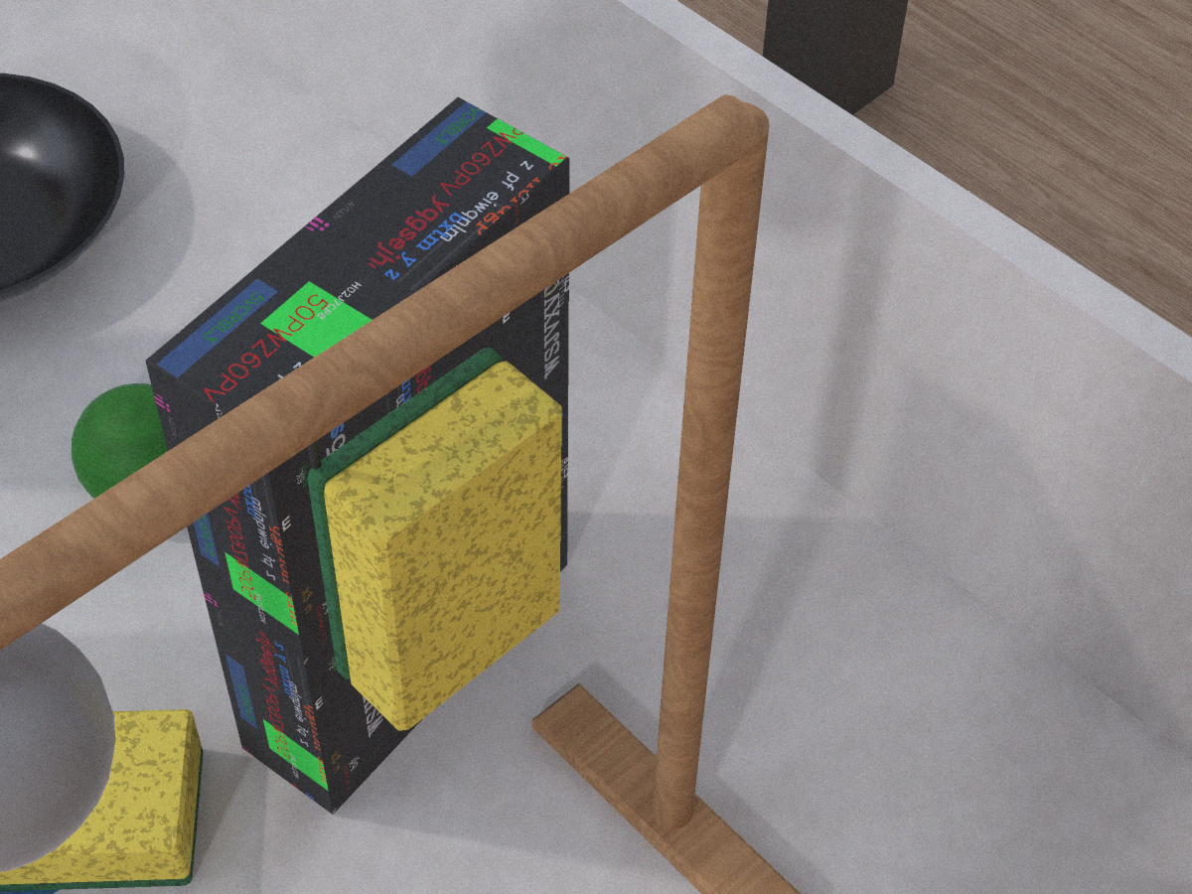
The vector from pixel x=565, y=398 to the sponge located at x=441, y=535 has a length of 37 centimetres.
The depth of the sponge located at x=441, y=535 is 55 centimetres.
The distance from the camera to pixel x=13, y=88 comes out to 118 centimetres.
